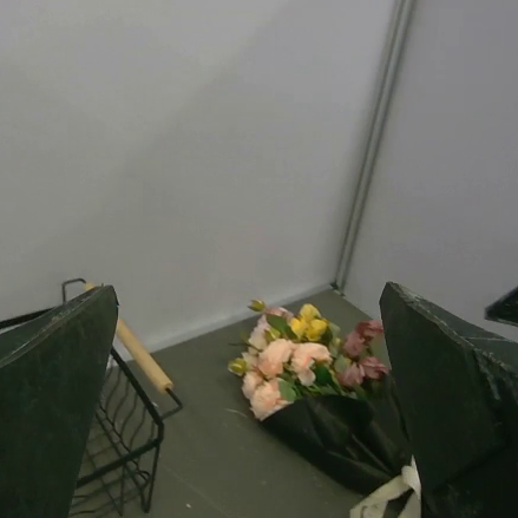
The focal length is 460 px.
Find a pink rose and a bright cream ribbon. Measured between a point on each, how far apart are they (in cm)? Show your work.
Pink rose: at (267, 400), depth ~ 73.6 cm
Bright cream ribbon: at (374, 500), depth ~ 62.2 cm
Offset in the image plane ~ 17.1 cm
Depth offset = 73.6 - 62.2 = 11.4 cm
Straight-line distance = sqrt(offset in the image plane**2 + depth offset**2) = sqrt(17.1**2 + 11.4**2) = 20.6 cm
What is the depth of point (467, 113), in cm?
87.9
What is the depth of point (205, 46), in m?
0.725
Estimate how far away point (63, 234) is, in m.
0.714
